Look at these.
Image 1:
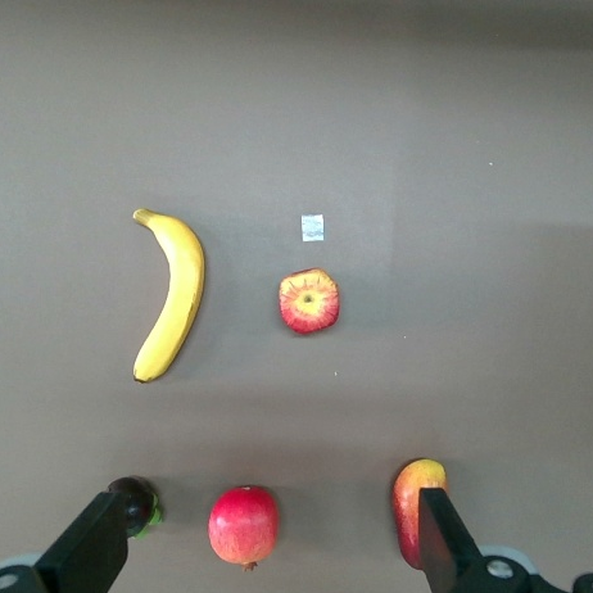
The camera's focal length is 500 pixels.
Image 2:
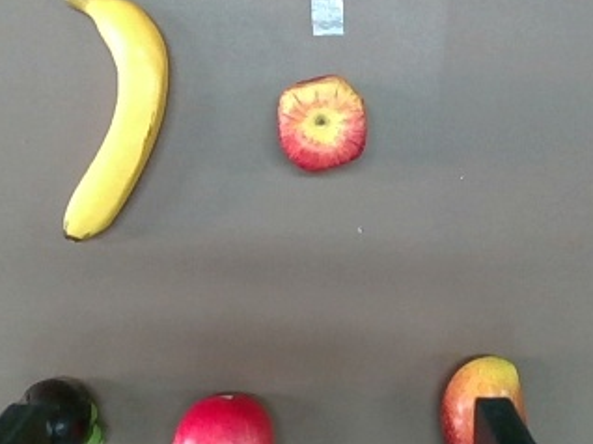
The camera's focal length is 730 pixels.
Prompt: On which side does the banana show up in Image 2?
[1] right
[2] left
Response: 2

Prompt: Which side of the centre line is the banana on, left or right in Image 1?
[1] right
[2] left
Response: 2

